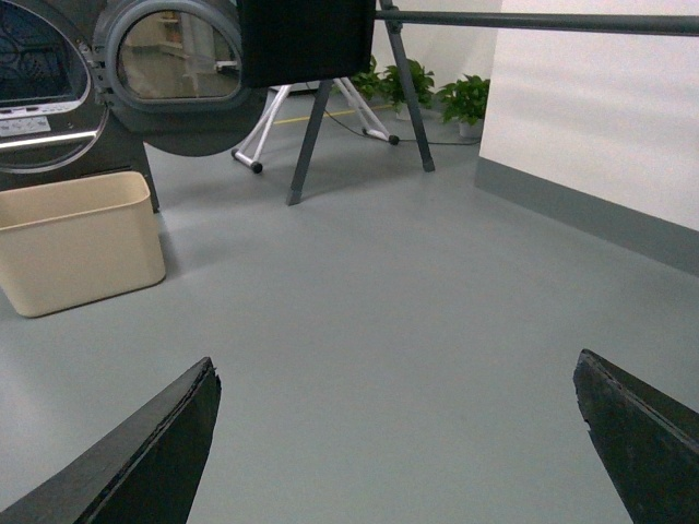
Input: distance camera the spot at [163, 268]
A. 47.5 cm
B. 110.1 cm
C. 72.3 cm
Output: B.
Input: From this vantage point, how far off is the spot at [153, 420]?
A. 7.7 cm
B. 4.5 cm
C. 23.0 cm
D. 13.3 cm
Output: A.
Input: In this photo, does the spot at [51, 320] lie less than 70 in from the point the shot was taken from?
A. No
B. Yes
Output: B.
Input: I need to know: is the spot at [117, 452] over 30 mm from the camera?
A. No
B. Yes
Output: B.
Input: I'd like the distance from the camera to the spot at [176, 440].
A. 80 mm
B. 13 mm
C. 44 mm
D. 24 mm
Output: A.
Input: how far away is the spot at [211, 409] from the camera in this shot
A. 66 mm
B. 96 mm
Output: B.
